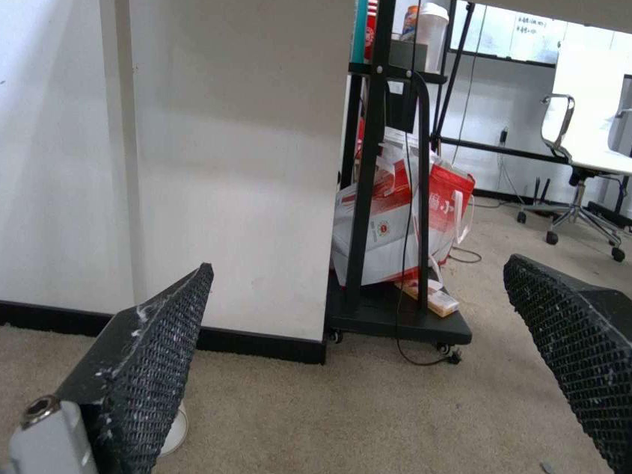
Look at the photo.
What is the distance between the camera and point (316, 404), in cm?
Approximately 81.7 cm.
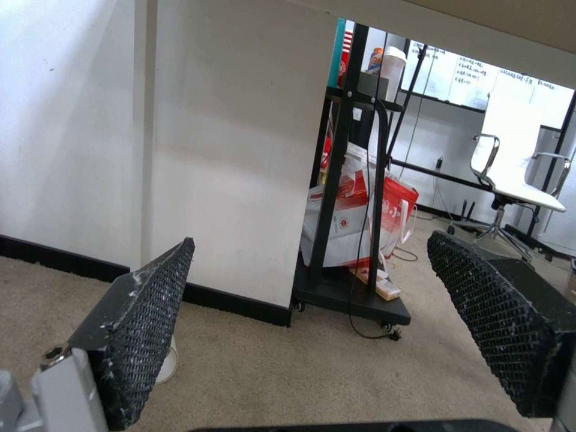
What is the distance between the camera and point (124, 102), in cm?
Approximately 75.9 cm.
